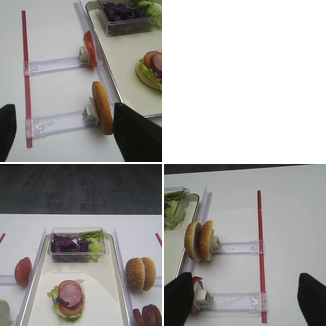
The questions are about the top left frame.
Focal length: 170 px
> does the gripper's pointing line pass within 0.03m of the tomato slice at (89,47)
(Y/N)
N.
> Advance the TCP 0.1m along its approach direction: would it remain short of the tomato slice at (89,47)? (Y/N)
Y.
